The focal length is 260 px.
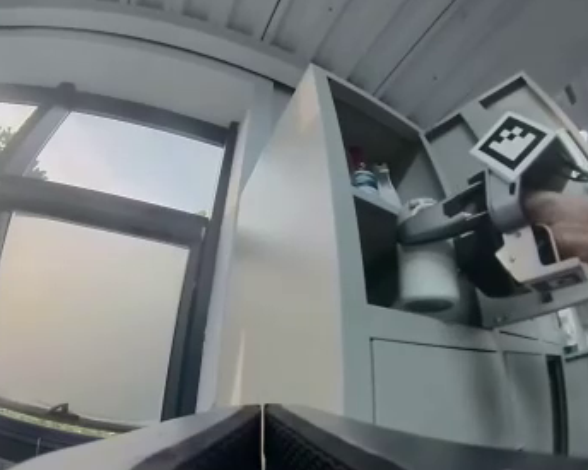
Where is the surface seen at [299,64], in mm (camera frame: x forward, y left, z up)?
(1284, -51, 911)

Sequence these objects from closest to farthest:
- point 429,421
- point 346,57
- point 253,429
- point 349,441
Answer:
point 349,441 → point 253,429 → point 429,421 → point 346,57

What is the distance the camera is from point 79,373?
2.105 ft

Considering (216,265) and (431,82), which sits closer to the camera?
(216,265)

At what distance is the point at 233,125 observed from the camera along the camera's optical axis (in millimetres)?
1360

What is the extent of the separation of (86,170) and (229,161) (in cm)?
66.4

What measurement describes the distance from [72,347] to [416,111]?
7.371 feet

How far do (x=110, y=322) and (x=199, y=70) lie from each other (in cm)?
117.5

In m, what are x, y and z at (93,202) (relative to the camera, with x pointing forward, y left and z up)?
(0.803, 0.744, 0.147)

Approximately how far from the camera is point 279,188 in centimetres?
43.0

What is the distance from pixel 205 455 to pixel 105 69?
157.2 cm

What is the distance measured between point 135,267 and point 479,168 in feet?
3.522

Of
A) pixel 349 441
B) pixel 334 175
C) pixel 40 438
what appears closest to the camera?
pixel 349 441

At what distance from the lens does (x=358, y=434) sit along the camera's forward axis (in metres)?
0.068

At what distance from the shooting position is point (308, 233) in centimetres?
28.8

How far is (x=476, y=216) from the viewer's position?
0.225m

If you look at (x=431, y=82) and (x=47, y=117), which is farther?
(x=431, y=82)

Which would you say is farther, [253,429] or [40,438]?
[40,438]

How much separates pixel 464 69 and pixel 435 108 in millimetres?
319

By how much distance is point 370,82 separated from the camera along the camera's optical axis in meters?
1.489

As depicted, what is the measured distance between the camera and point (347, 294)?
0.683 ft

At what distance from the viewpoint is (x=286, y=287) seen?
11.87 inches

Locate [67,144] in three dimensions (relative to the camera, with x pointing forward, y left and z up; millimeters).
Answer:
(949, 1056, 481)
